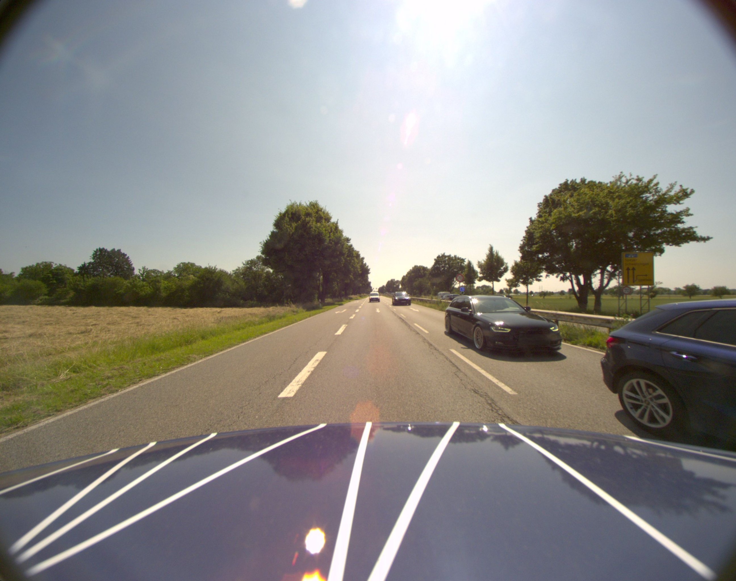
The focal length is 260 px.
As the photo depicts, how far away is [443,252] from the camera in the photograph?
220ft

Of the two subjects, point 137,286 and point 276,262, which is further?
point 137,286

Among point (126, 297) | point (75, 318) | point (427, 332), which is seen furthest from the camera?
point (126, 297)

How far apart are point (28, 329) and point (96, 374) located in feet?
81.1

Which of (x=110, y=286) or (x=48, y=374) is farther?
(x=110, y=286)

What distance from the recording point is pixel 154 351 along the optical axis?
7670mm

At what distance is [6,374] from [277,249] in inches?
1052

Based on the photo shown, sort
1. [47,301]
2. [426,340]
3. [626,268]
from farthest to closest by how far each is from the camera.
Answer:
[47,301] → [626,268] → [426,340]

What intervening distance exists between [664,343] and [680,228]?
88.8 ft

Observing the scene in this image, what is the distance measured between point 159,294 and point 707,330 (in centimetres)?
6848

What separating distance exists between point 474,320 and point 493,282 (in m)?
44.0

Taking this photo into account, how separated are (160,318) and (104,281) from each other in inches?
1810

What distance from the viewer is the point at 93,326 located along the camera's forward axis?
2164 cm

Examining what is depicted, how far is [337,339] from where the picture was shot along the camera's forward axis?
9.51 metres

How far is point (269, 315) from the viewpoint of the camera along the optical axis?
1654 centimetres

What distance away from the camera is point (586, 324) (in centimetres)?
760

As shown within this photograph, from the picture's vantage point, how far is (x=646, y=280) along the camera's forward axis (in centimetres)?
1721

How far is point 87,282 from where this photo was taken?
56.7m

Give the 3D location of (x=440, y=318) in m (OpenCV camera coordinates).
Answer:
(4.34, 1.54, 15.76)

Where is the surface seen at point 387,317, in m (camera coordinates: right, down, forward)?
(1.23, 1.60, 17.29)

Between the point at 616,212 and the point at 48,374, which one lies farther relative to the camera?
the point at 616,212

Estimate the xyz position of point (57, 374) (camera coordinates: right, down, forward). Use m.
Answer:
(-6.59, 1.72, 5.45)

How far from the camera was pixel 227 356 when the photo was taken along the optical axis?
7.24 meters
